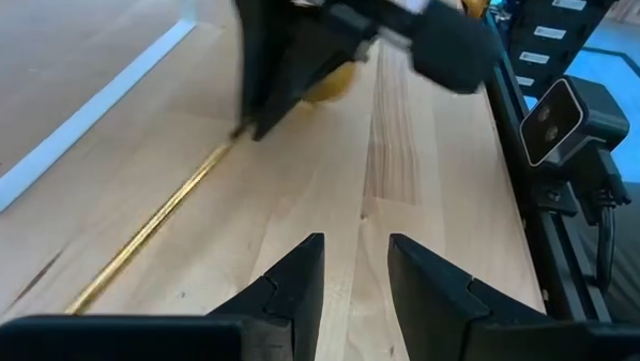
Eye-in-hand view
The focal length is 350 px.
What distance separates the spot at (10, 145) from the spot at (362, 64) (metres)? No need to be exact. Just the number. 0.25
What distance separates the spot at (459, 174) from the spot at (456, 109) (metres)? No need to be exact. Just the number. 0.07
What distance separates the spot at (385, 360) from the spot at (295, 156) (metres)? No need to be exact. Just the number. 0.13
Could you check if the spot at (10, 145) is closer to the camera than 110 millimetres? no
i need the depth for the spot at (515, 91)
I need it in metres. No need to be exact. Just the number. 0.29
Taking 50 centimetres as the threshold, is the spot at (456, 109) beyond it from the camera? no
